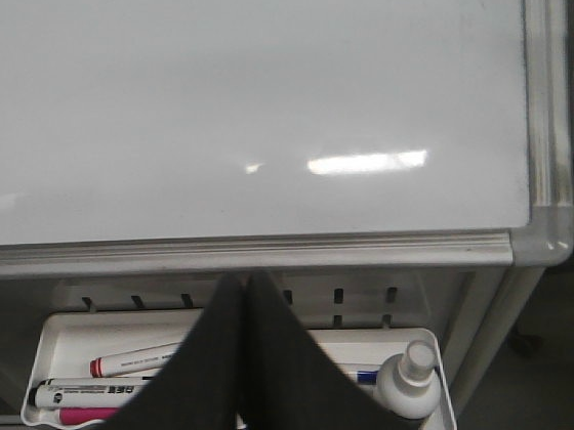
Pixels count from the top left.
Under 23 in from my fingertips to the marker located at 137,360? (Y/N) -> Y
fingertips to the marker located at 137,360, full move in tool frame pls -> left: 3.3 in, down: 7.8 in, forward: 8.4 in
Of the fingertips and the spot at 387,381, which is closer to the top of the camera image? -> the fingertips
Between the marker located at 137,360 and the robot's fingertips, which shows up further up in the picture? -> the robot's fingertips
